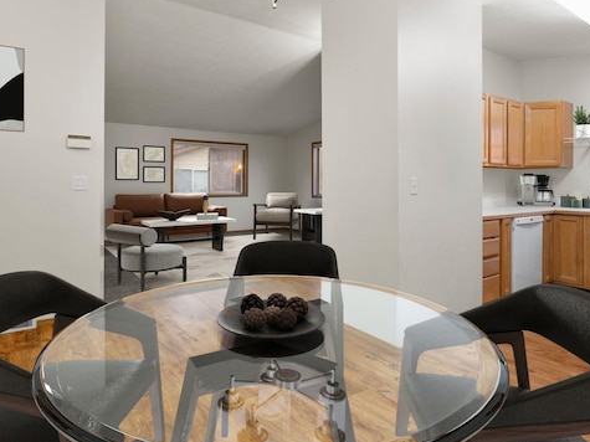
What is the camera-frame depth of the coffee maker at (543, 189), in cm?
510.9
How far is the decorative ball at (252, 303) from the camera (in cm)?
129.7
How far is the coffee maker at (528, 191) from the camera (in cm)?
512.9
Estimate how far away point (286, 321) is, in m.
1.163
